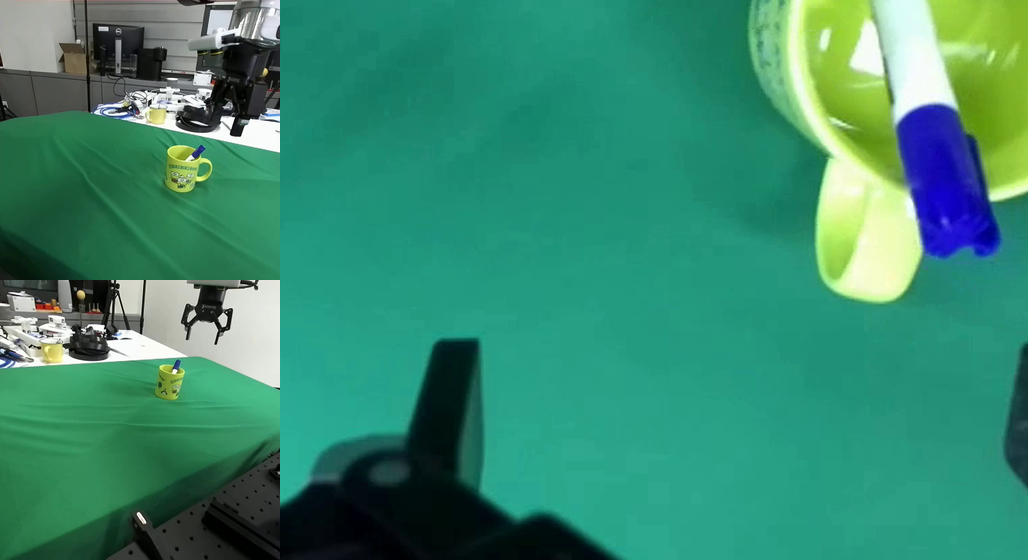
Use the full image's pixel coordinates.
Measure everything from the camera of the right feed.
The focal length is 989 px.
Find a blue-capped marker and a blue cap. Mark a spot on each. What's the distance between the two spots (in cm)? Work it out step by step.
Blue-capped marker: at (918, 74), depth ≈ 25.0 cm
Blue cap: at (946, 179), depth ≈ 22.8 cm
Offset in the image plane ≈ 2.8 cm
Depth offset = 25.0 - 22.8 = 2.2 cm
Distance = sqrt(offset in the image plane^2 + depth offset^2) = sqrt(2.8^2 + 2.2^2) = 3.6 cm
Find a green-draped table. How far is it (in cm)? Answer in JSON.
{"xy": [737, 465], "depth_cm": 36.8}
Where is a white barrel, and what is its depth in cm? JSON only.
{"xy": [901, 7], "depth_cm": 26.7}
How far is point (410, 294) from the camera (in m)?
0.358
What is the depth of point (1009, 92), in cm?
29.0
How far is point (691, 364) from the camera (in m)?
0.359
